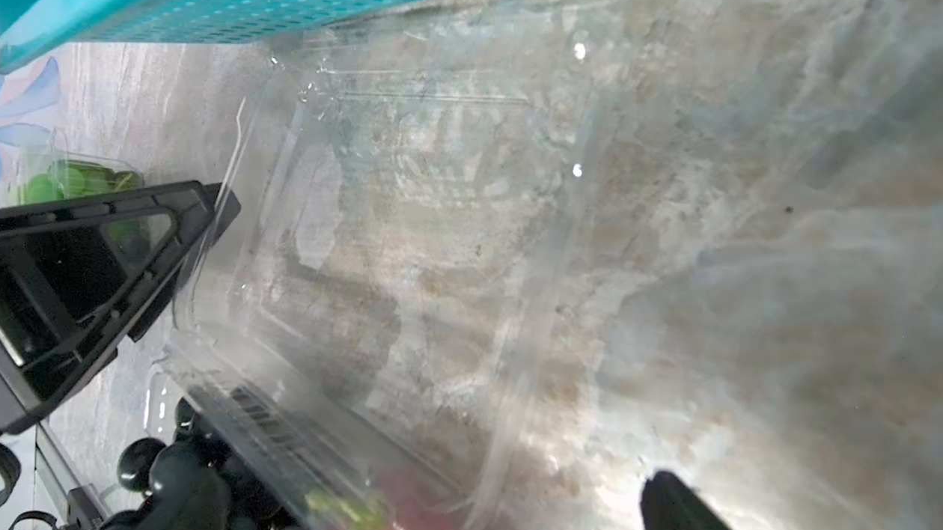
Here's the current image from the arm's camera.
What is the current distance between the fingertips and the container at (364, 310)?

5.6 inches

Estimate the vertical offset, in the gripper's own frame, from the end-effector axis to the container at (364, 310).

2.1 inches down

